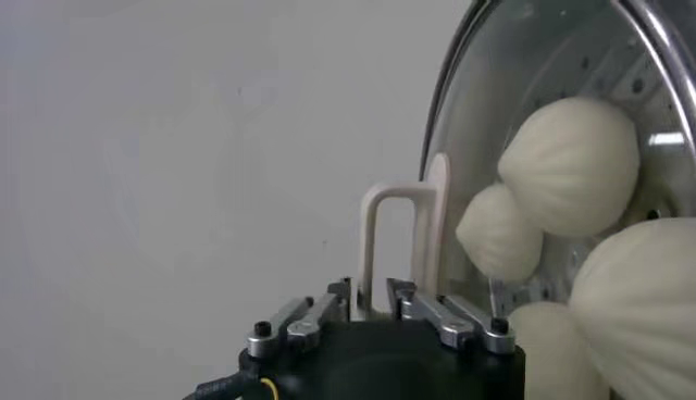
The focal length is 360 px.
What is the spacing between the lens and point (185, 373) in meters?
0.566

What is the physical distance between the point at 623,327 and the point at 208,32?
0.586 m

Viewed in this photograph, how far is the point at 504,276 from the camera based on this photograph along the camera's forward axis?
0.885 ft

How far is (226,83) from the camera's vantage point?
53.1cm

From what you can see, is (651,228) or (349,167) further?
(349,167)

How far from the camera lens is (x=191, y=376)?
567 mm

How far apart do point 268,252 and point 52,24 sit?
1.485ft

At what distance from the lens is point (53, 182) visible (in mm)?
529

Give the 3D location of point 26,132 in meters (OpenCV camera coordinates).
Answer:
(-0.479, -0.105, 0.521)

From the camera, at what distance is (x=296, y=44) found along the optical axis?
1.745 ft

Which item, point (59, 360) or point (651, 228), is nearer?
point (651, 228)

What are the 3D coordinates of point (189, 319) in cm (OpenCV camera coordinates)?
(-25.4, 18.1, 55.7)

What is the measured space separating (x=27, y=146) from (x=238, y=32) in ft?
1.164

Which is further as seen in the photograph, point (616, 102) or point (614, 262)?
point (616, 102)

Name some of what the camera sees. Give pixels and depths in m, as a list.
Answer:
- baozi (566,166): 0.184 m

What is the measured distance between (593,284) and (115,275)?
61.9cm

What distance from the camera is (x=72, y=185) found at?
53.1cm

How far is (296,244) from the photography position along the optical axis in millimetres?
554
